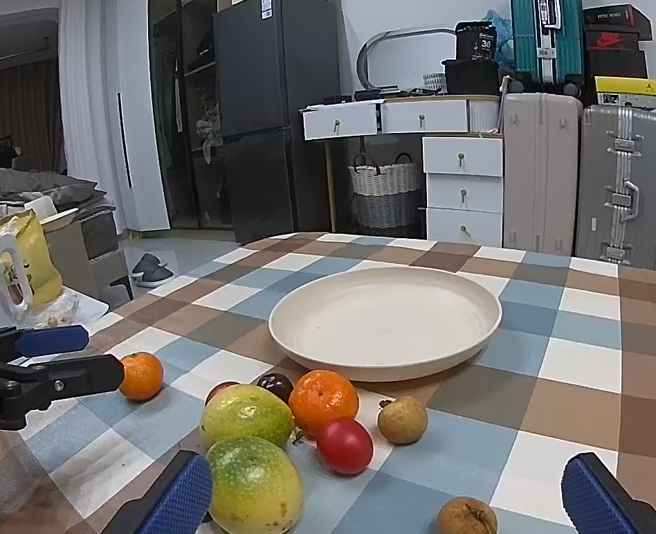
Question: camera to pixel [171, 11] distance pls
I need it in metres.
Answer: 3.182 m

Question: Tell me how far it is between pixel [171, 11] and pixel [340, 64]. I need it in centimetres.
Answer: 174.3 cm

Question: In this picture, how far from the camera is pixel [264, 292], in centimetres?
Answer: 59.9 cm

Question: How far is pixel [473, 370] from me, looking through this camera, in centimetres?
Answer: 35.1 cm

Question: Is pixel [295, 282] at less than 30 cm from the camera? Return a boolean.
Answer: false

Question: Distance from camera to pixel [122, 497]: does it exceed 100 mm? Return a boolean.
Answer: true

